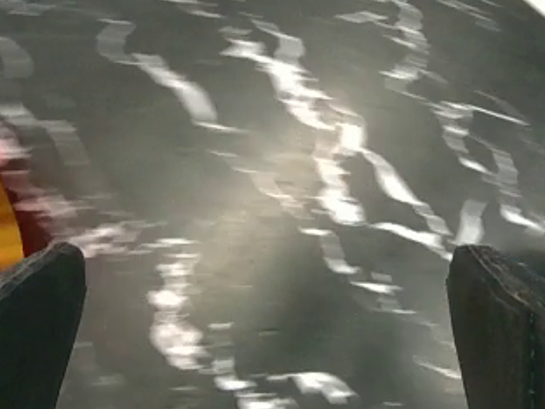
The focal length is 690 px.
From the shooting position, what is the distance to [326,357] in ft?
1.12

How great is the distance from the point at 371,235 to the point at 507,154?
0.08 m

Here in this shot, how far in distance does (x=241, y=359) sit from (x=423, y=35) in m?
0.19

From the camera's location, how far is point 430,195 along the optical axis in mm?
339

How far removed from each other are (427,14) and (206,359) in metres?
0.21

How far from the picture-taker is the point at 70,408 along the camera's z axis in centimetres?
35.4

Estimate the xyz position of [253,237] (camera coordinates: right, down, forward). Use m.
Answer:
(-0.009, 0.016, 0.347)

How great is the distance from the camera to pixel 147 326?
351 millimetres

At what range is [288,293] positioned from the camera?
34.5cm

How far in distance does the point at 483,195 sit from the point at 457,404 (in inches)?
4.06

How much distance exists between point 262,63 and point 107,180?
10.0cm

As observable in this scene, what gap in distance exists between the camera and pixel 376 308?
0.34m

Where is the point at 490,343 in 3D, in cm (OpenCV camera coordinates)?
(3.8, 2.4, 11.9)

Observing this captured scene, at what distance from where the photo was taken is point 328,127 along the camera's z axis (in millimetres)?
346

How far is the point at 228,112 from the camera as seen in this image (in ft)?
1.15

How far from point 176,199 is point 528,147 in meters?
0.18

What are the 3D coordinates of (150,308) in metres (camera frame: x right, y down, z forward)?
(-0.061, 0.053, 0.352)

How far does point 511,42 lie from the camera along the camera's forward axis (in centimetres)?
33.7
